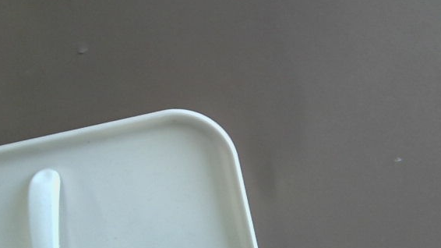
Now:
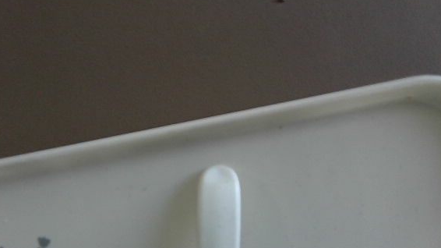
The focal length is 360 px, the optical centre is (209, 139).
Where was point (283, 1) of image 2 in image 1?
[82, 53]
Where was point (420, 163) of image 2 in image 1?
[187, 165]
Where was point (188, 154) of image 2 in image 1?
[25, 162]
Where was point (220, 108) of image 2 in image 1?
[46, 129]
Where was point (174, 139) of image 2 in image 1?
[13, 152]
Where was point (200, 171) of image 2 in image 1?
[32, 175]
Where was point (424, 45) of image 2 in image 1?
[184, 83]
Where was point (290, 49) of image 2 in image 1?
[90, 87]
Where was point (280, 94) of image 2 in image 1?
[87, 119]
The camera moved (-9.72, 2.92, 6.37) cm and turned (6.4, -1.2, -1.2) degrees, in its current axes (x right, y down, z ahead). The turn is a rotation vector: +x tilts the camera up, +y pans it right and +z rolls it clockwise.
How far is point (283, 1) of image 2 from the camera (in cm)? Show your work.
Match in image 1: (82, 53)
Lens distortion: small
With the camera's turn undone = (82, 53) rotated by (-6.4, 1.2, 1.2) degrees = (94, 93)
Parallax in x = 94 - 283 = -189 px
Pixels from centre = 94 - 209 = -115 px
Depth = (focal length × move right - pixels from centre × move ahead) / parallax = (360 × (-9.72) - (-115) × 6.37) / (-189) = (-3499.2 - (-732.55)) / (-189) = -2766.65 / (-189) = 14.6 cm
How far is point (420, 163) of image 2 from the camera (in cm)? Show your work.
Match in image 1: (187, 165)
Lens distortion: small
With the camera's turn undone = (187, 165) rotated by (-6.4, 1.2, 1.2) degrees = (193, 205)
Parallax in x = 193 - 420 = -227 px
Pixels from centre = 193 - 209 = -16 px
Depth = (focal length × move right - pixels from centre × move ahead) / parallax = (360 × (-9.72) - (-16) × 6.37) / (-227) = (-3499.2 - (-101.92)) / (-227) = -3397.28 / (-227) = 15.0 cm
